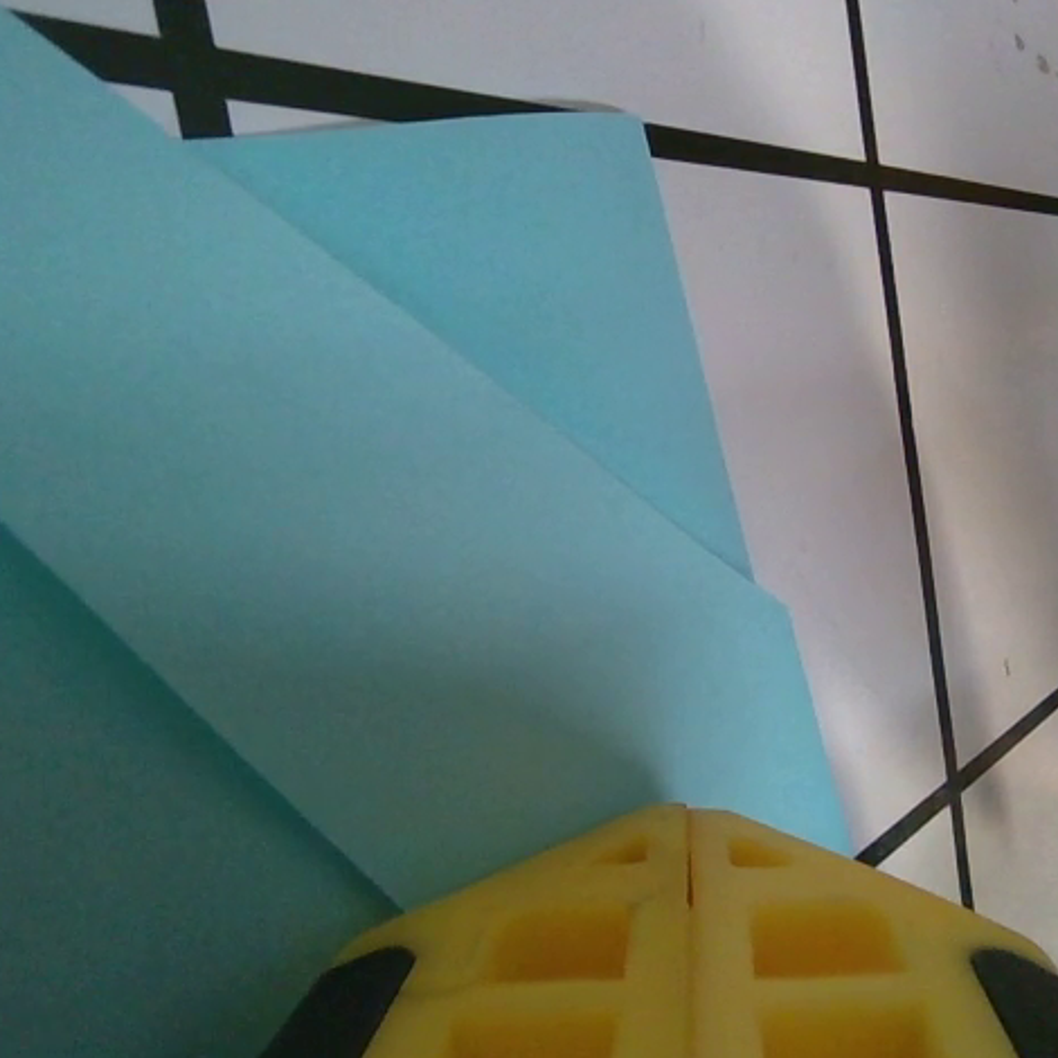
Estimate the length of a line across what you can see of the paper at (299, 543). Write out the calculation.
True span ≈ 3.7 cm
Endpoints: (181, 694), (451, 351)
Span in the image = √((451 − 181)² + (694 − 351)²) = 437 px
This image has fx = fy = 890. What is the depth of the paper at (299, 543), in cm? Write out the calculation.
Depth = focal length × true span / span in the image = 890 × 3.7 / 437 = 7.5 cm
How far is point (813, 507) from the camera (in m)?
0.12
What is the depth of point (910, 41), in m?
0.15
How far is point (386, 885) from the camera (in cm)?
7.7
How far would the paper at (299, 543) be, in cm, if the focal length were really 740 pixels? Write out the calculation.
Depth = focal length × true span / span in the image = 740 × 3.7 / 437 = 6.3 cm
